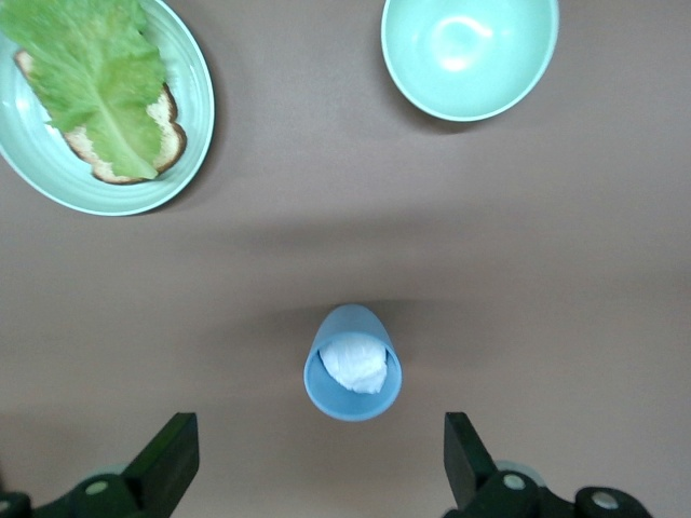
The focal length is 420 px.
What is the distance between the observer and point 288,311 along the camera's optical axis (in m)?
0.433

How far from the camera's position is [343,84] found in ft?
1.244

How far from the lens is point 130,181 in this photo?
383 mm

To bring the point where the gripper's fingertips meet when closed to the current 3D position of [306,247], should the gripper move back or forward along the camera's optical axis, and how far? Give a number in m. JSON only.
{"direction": "forward", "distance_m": 0.252}

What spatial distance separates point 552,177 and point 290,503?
18.21 inches

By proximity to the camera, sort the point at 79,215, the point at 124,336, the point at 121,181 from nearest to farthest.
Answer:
the point at 121,181 → the point at 79,215 → the point at 124,336

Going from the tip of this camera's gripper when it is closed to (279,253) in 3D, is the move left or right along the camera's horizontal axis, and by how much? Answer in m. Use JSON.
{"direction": "left", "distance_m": 0.059}

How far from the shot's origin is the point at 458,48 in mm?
366

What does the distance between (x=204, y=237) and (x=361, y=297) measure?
0.548 feet

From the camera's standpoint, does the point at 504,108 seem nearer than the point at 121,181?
Yes

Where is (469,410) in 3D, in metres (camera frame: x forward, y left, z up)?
(0.464, -0.134, -0.164)

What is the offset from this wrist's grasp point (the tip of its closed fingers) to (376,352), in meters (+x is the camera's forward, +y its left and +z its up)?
(0.220, -0.035, -0.019)

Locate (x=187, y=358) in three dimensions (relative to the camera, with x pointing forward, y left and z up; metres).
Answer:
(0.445, 0.172, -0.102)

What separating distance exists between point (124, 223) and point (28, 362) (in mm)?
193

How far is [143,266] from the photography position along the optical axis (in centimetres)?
41.9

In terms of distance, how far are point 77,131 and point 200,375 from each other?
264mm

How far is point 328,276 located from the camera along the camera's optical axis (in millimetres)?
424

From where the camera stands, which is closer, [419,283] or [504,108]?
[504,108]

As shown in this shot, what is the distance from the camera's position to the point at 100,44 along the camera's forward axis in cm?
33.9

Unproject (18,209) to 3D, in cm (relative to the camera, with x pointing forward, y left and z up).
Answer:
(40.4, 32.1, 5.2)

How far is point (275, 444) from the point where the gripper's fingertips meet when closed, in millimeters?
347

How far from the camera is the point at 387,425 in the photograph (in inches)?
18.43

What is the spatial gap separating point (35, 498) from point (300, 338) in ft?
1.231

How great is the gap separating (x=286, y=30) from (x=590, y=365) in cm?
45.7

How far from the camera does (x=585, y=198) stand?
1.336ft

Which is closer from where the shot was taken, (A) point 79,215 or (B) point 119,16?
(B) point 119,16

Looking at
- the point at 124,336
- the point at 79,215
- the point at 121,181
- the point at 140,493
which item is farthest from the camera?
the point at 124,336
